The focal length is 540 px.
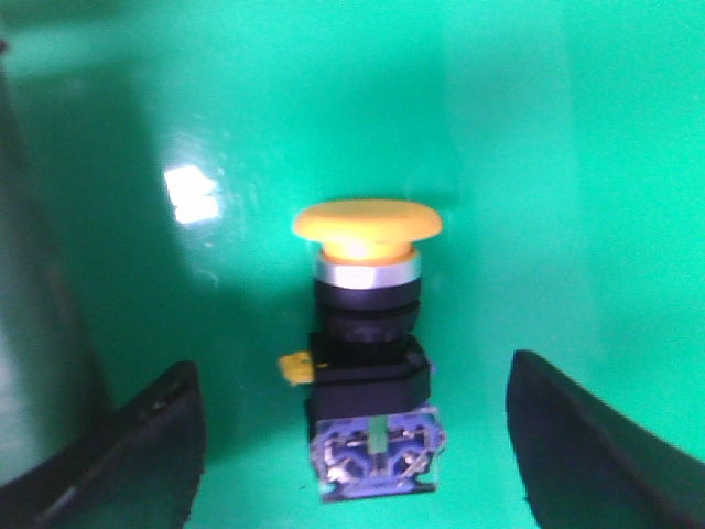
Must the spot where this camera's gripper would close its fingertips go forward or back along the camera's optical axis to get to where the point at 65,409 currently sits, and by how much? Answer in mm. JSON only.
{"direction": "back", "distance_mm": 19}

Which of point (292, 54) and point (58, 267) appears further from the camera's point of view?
point (292, 54)

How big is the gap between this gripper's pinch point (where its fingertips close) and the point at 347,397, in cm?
2.4

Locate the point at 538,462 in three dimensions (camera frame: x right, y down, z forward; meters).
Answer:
(0.035, 0.039, 0.101)

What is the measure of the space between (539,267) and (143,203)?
122mm

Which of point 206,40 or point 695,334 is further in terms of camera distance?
point 695,334

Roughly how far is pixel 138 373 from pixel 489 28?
0.477 feet

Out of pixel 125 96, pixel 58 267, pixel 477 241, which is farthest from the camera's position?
pixel 477 241

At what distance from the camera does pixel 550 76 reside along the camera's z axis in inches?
6.55

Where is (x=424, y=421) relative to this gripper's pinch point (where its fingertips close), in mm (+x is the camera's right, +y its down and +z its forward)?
(18, 14, 32)

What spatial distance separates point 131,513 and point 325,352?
0.068 metres

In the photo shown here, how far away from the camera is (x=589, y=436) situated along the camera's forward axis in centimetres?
8.2

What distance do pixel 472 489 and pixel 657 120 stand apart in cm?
13.4

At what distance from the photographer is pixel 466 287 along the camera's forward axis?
0.565ft

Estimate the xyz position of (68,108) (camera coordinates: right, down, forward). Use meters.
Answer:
(-0.075, -0.038, 0.147)

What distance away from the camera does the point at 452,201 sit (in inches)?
6.59

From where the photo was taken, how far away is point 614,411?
0.089 metres

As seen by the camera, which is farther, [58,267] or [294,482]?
[294,482]

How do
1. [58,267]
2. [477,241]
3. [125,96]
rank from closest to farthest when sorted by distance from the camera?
1. [58,267]
2. [125,96]
3. [477,241]

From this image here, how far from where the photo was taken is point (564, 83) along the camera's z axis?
0.549ft

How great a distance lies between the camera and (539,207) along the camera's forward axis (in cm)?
17.2

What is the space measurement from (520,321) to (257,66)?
113mm

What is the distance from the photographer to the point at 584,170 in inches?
6.77

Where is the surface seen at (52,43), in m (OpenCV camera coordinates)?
(-0.078, -0.055, 0.144)

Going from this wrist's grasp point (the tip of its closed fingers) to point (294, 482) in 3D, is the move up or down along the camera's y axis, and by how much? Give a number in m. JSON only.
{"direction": "down", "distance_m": 0.042}

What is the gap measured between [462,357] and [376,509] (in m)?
0.059

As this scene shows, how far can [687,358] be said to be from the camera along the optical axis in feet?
0.616
